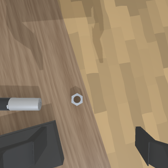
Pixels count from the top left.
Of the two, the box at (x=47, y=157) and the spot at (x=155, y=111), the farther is the spot at (x=155, y=111).
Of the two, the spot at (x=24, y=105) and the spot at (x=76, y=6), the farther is the spot at (x=76, y=6).
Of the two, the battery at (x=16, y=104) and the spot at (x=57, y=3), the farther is the spot at (x=57, y=3).
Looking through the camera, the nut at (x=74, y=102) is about 22 centimetres away.
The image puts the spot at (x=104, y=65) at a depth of 24 centimetres.
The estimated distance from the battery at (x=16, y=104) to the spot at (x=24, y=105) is 1 centimetre.
